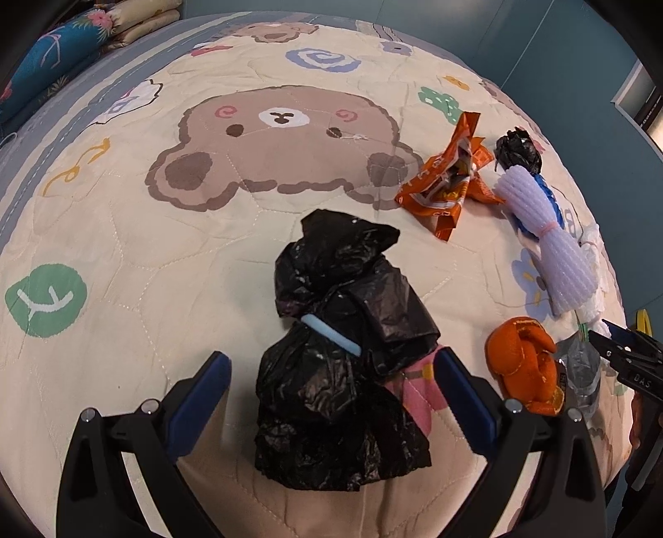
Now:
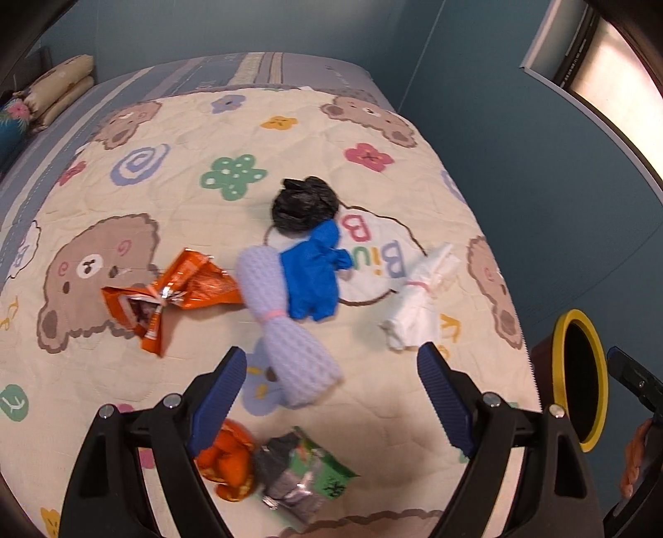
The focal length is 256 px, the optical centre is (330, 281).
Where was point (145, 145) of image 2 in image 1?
[321, 49]
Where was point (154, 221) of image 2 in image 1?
[380, 107]
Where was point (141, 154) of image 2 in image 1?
[322, 53]
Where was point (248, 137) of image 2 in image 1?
[437, 82]
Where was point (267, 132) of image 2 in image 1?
[452, 85]
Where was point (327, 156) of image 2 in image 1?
[505, 125]
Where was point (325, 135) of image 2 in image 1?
[495, 108]
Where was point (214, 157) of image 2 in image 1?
[417, 84]
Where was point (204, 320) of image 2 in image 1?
[478, 217]
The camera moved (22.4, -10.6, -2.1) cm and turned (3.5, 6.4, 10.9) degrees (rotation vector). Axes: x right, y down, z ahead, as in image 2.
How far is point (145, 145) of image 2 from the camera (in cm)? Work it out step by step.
In image 1: (321, 49)
Lens distortion: too large to triangulate
Estimated depth ≈ 32.9 cm
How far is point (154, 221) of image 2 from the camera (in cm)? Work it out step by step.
In image 1: (380, 107)
Lens distortion: too large to triangulate
Estimated depth ≈ 27.0 cm
